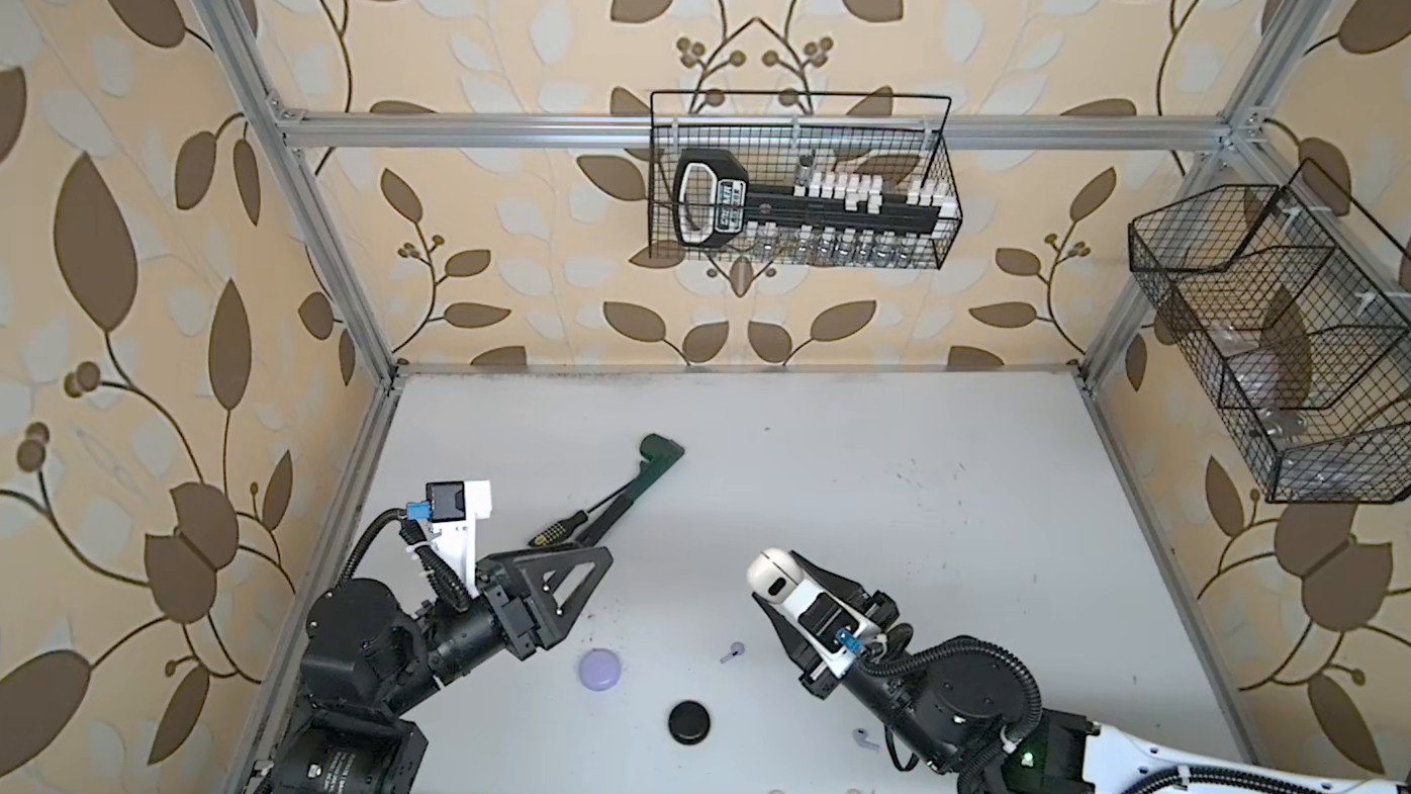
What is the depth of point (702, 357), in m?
1.252
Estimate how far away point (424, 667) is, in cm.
54.3
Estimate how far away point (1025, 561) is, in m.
1.002
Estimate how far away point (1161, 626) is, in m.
0.951
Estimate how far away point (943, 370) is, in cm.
123.9
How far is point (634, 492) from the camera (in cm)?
106.9
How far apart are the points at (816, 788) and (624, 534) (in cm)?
41.1
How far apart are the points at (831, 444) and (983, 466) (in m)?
0.224
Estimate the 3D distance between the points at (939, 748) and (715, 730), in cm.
36.9
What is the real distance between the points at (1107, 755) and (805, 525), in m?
0.548
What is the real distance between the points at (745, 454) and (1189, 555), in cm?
64.0
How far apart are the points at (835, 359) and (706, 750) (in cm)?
66.4
